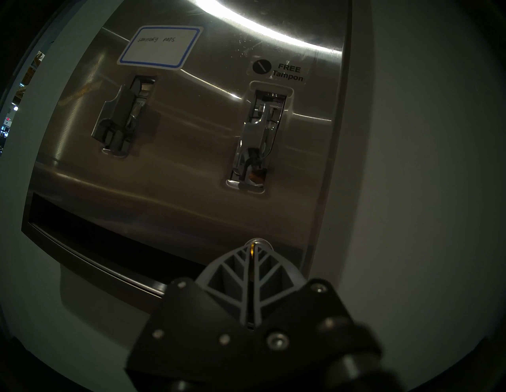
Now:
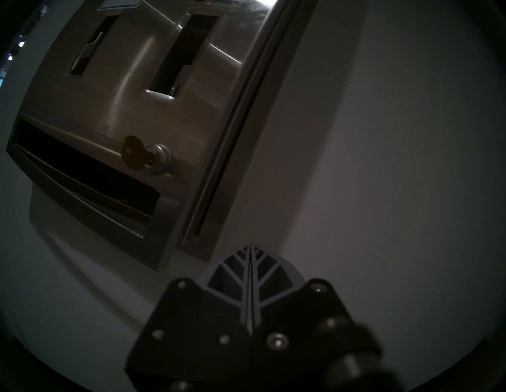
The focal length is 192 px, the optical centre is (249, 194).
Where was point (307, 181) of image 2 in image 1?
[390, 232]
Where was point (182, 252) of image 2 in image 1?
hidden
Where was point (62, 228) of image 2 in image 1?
[103, 315]
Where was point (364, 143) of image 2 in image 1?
[437, 176]
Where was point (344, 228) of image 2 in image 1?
[432, 276]
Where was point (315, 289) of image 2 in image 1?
on the gripper
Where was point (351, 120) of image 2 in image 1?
[421, 152]
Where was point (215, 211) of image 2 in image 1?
hidden
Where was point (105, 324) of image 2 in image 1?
out of view
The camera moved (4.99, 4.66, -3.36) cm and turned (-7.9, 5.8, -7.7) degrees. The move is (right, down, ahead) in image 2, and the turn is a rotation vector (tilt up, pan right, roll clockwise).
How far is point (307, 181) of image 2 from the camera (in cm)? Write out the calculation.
Same point in image 1: (390, 232)
Lens distortion: too large to triangulate
Estimated depth ≈ 23.4 cm
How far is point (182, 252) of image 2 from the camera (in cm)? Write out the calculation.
Same point in image 1: hidden, so can't triangulate
Estimated depth ≈ 23.1 cm
